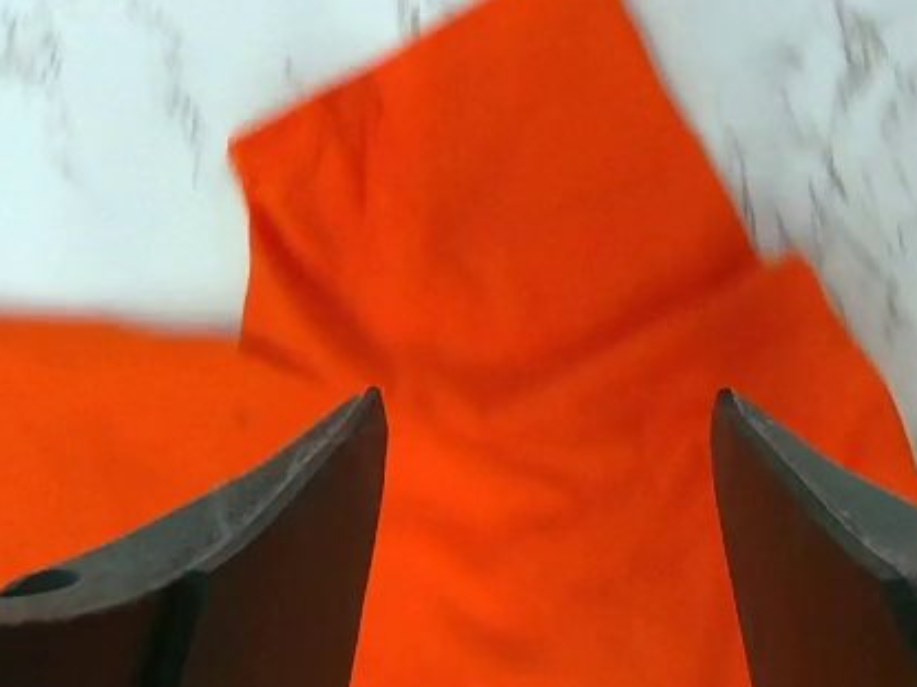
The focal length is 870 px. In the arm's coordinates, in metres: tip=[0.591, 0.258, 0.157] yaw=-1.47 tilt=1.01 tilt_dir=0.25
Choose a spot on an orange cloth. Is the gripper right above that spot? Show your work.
Orange cloth: pixel (500, 239)
Spot straight below the gripper: (641, 412)
Error right in the image ≈ -0.046 m
Error up in the image ≈ 0.058 m
Image right, in the arm's axes = (cos(yaw), sin(yaw)) = (cos(-1.47), sin(-1.47)) = (0.101, -0.995)
Image up, in the arm's axes = (-sin(yaw), cos(yaw)) = (0.995, 0.101)
Move = error right * image right + error up * image up = -0.046 * (0.101, -0.995) + 0.058 * (0.995, 0.101) = (0.053, 0.052) m
Goal = tip + move = (0.591, 0.258) + (0.053, 0.052) = (0.644, 0.310) m
Length of the move = sqrt(0.053^2 + 0.052^2) = 0.074 m
Lined up (within 0.02 m)? 0.074 >= 0.02, so no
